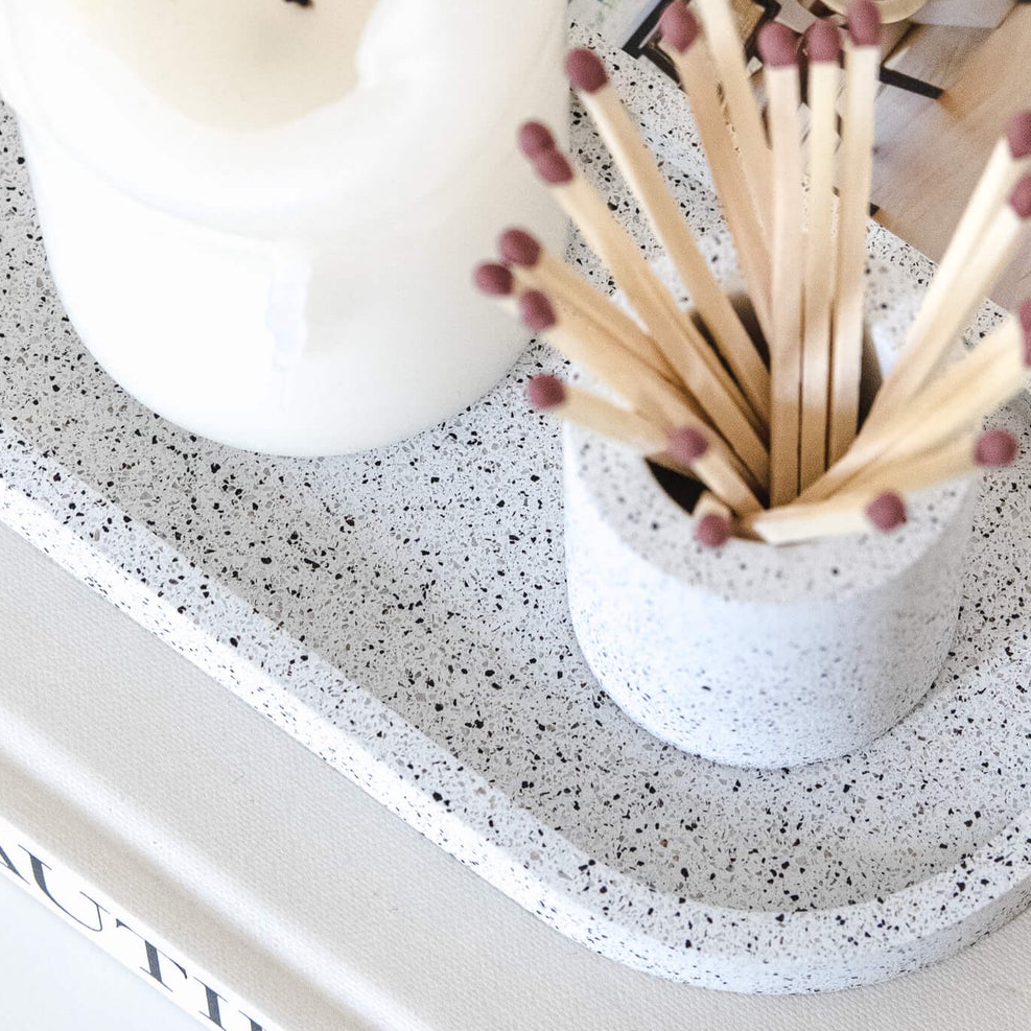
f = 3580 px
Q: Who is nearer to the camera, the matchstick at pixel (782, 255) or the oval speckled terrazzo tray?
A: It's the matchstick.
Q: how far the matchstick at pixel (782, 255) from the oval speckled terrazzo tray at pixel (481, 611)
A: I get 3.6 inches.
